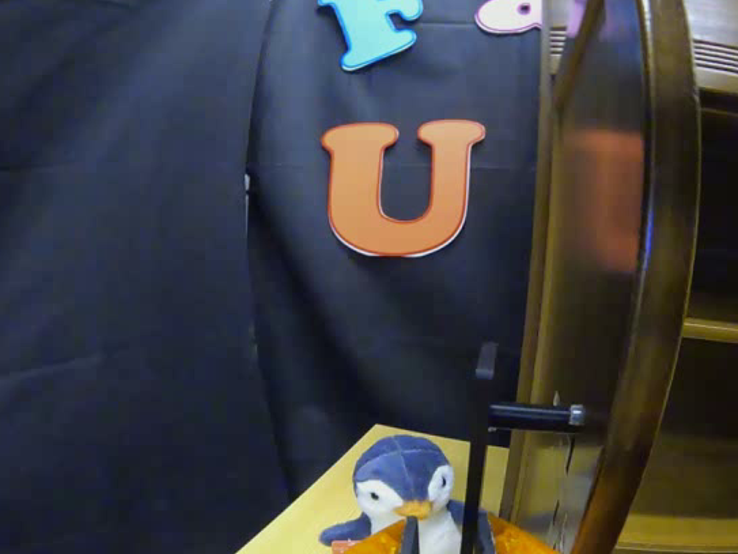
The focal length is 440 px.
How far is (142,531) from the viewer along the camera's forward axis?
22.81 inches

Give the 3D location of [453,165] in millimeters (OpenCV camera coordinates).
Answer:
(140, -225, 734)

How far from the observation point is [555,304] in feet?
0.937

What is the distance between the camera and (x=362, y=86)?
0.771 meters

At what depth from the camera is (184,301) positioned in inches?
27.02

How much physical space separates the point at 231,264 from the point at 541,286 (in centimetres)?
57.6

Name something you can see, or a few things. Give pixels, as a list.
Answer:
- black cloth wall (45, 244)

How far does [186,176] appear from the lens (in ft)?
2.191

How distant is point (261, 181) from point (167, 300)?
30.1 cm

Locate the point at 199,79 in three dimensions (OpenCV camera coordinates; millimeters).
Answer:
(-312, -390, 647)

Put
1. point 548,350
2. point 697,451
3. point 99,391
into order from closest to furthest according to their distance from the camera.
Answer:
point 548,350
point 697,451
point 99,391

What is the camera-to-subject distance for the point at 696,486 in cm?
37.3

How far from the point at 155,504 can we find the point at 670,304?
2.716 feet

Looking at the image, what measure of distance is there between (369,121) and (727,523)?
0.904 m

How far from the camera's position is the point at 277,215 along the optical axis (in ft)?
2.640

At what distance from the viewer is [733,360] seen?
1.561 ft

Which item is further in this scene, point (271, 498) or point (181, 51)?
point (271, 498)

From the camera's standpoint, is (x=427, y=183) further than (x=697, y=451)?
Yes
